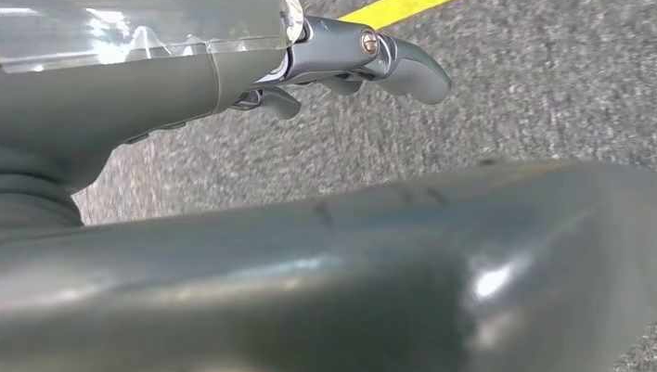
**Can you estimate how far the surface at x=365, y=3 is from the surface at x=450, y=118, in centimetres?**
14.0 cm

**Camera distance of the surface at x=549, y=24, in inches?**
12.6 in

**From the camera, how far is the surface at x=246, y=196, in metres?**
0.472 m

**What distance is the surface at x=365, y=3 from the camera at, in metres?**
0.386 m

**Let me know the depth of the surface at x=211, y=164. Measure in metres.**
0.489 m

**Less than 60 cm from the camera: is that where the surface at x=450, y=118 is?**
yes

